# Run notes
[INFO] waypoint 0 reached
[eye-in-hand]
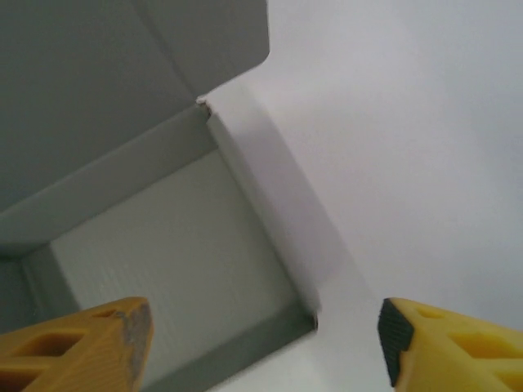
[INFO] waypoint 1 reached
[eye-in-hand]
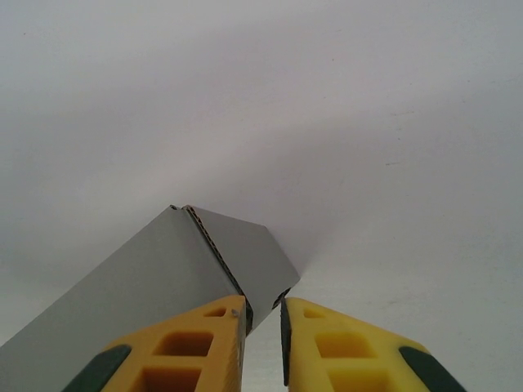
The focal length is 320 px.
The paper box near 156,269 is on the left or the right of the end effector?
Left
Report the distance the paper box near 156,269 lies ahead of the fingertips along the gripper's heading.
Roughly 2.4 centimetres
